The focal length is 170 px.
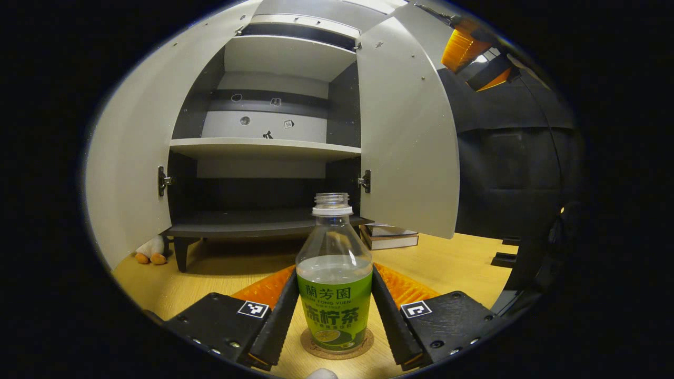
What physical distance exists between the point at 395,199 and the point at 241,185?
48.1 cm

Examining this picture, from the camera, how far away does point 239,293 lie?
0.079 meters

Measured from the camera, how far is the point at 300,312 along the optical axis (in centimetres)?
21.7

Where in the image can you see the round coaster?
(338, 355)

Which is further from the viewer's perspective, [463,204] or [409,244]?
[463,204]

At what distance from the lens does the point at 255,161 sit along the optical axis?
20.58 inches

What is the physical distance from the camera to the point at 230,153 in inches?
14.37

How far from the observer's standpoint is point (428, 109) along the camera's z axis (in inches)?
9.76

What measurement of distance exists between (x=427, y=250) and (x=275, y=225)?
45.6cm

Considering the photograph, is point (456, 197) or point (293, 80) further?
point (293, 80)

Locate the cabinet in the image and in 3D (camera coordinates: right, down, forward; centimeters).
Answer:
(263,150), at (-17.9, -11.2, 35.7)

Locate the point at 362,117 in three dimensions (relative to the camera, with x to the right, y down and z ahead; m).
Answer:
(0.059, -0.236, 0.426)

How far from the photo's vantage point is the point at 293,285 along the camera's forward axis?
0.106m

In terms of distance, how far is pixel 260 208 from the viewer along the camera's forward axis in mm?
538

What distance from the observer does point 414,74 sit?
251mm

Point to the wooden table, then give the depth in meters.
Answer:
(458, 262), 0.355 meters

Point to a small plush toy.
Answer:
(150,251)

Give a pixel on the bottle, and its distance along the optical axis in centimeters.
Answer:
(334, 279), 9.8 centimeters

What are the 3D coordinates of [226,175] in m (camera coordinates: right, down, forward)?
(-0.382, -0.067, 0.475)

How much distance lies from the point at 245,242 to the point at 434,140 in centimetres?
64.8

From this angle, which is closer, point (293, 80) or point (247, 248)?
point (247, 248)

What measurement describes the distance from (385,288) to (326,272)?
0.138ft
